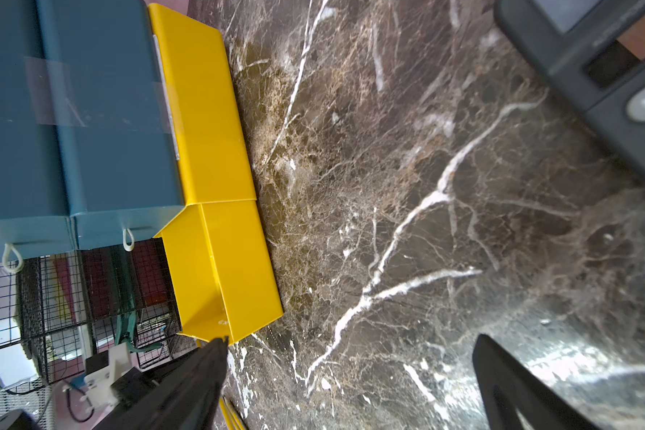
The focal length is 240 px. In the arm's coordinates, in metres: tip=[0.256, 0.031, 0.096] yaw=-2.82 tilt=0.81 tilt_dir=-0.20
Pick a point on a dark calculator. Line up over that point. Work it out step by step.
Dark calculator: pixel (620, 70)
Going straight down, the gripper lands at: (436, 287)
Error right in the image ≈ 0.070 m
Error up in the image ≈ 0.098 m
Image right, in the arm's axes = (cos(yaw), sin(yaw)) = (cos(-2.82), sin(-2.82)) = (-0.949, -0.316)
Image up, in the arm's axes = (-sin(yaw), cos(yaw)) = (0.316, -0.949)
Move = error right * image right + error up * image up = 0.070 * (-0.949, -0.316) + 0.098 * (0.316, -0.949) = (-0.035, -0.115) m
Goal = tip + move = (0.256, 0.031) + (-0.035, -0.115) = (0.221, -0.084) m
Distance to move = sqrt((-0.035)^2 + (-0.115)^2) = 0.120 m
Lined up to begin with (within 0.02 m)? 0.120 >= 0.02, so no
